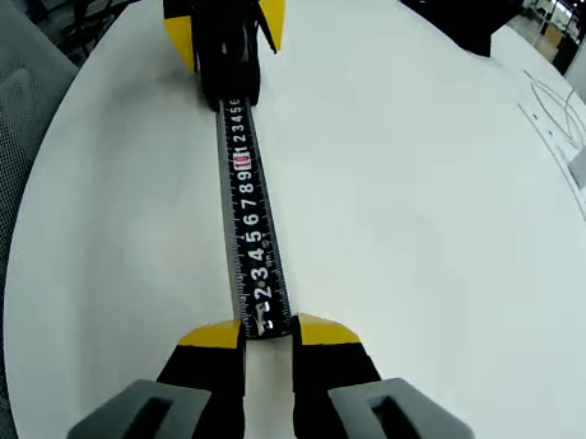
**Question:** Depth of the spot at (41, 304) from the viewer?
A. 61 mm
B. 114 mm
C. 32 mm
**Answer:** B

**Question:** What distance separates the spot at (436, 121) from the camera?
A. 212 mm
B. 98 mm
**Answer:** A

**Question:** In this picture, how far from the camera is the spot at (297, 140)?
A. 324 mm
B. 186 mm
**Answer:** B

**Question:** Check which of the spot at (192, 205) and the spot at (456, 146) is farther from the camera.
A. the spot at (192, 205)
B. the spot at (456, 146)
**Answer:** B

